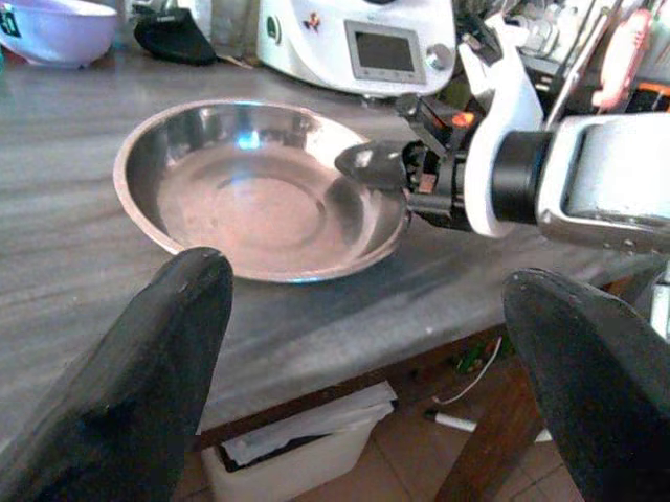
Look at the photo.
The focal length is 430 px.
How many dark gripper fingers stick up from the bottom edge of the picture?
There are two dark fingers.
From where this photo was taken, how far away is the steel bowl located at [251, 187] in inches?
11.4 inches
Along the viewing direction, how far away is point [201, 49] in inches?
23.5 inches
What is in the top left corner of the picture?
A white bowl
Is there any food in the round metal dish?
No, it's empty
What's the depth to point [558, 350] in inches?
3.1 inches
